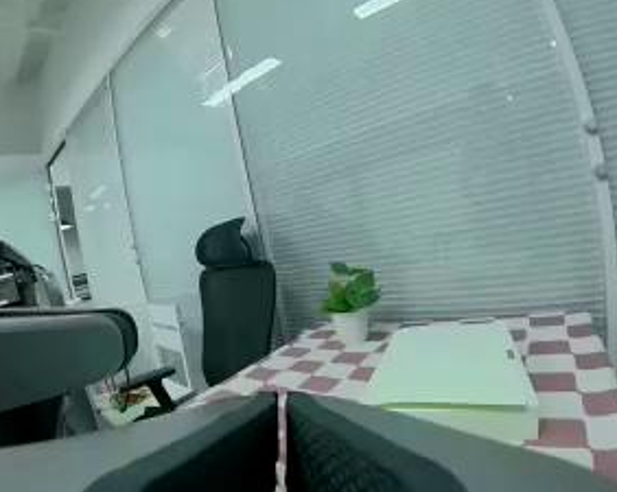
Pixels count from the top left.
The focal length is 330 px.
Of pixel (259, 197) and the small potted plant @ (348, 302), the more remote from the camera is pixel (259, 197).
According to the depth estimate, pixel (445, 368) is 0.54 meters from the camera.
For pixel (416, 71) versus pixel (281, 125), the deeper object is pixel (281, 125).
